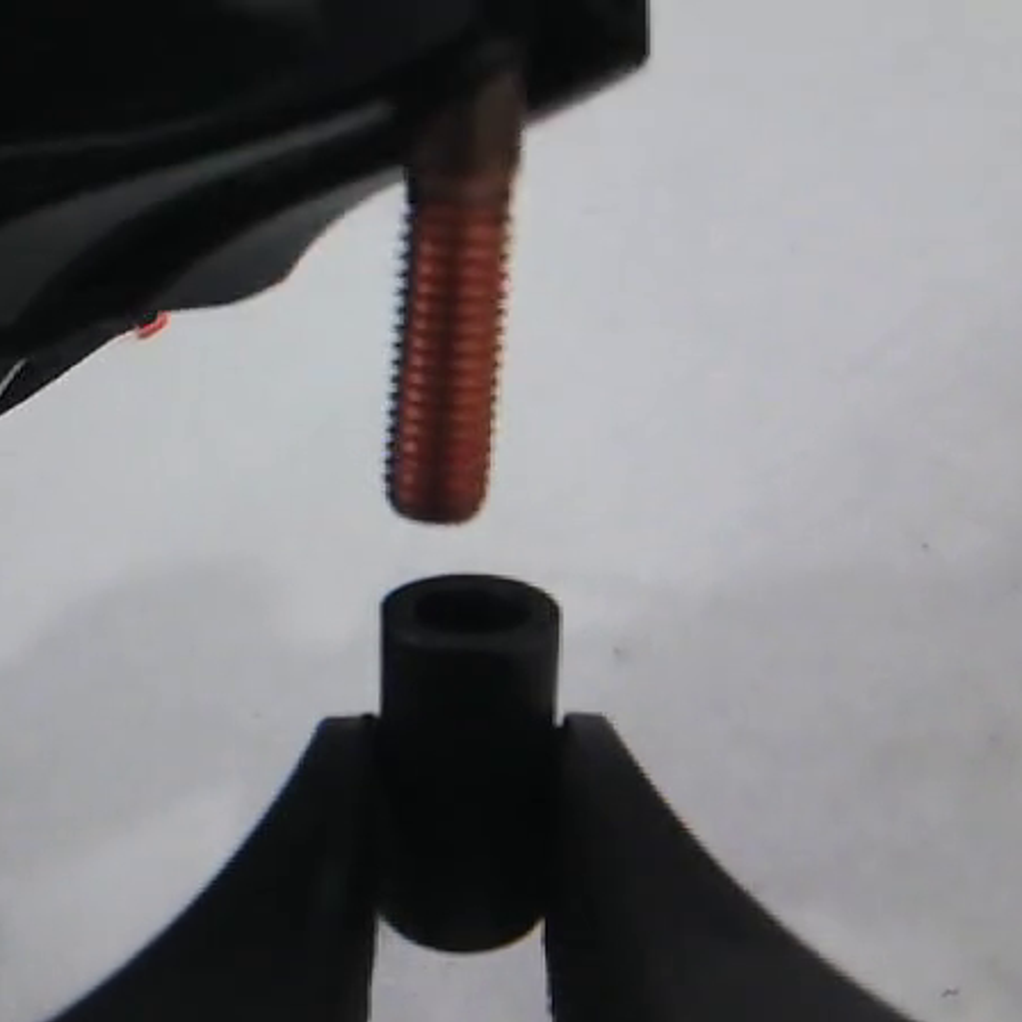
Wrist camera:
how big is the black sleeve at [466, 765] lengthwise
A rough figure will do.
Roughly 4 centimeters at its longest.
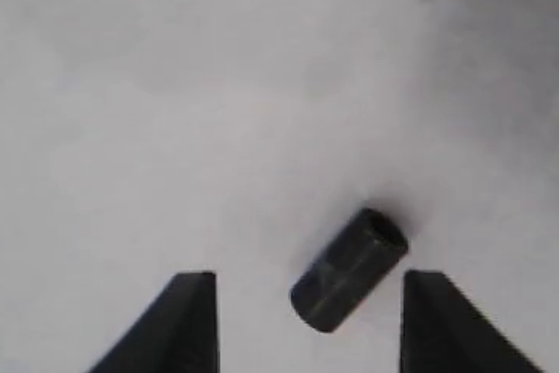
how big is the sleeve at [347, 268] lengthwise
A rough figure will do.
Roughly 4 centimeters at its longest.
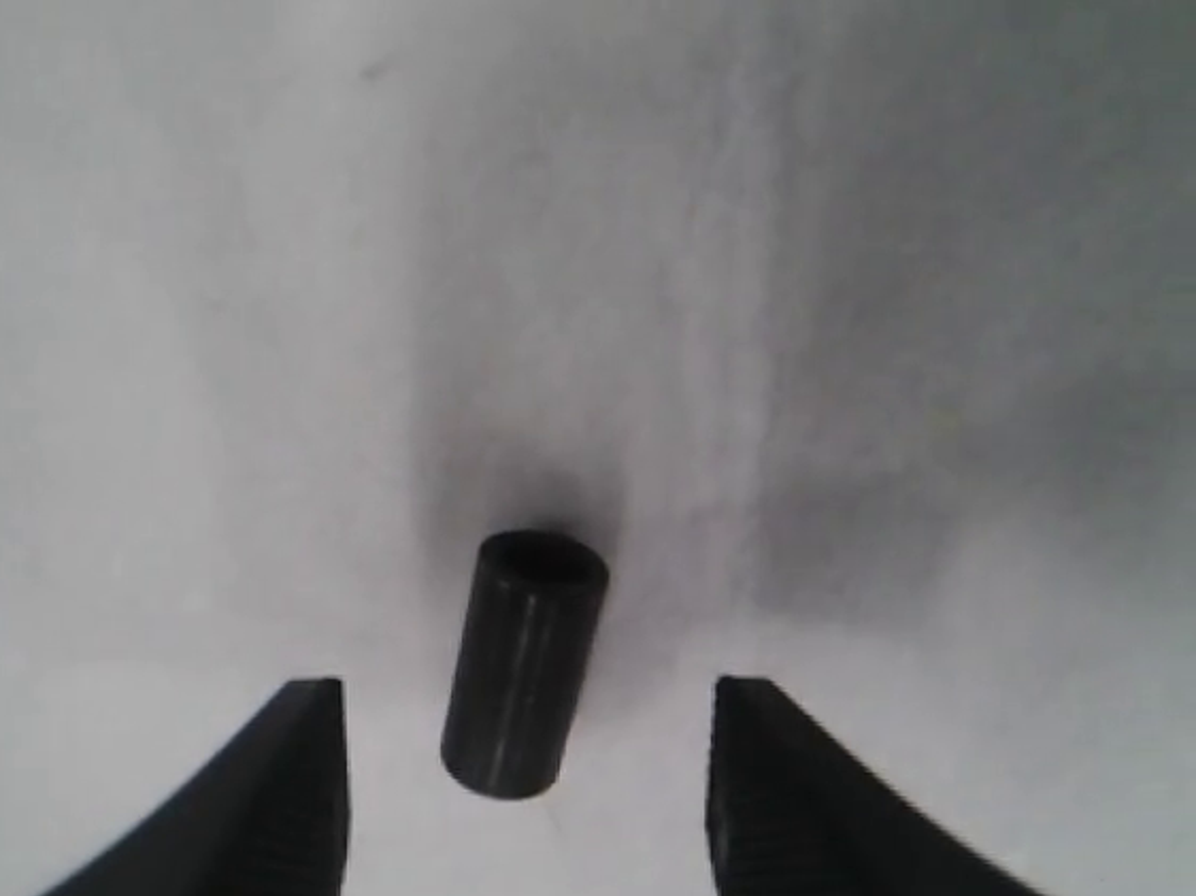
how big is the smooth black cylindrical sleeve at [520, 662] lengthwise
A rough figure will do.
Roughly 4 centimeters at its longest.
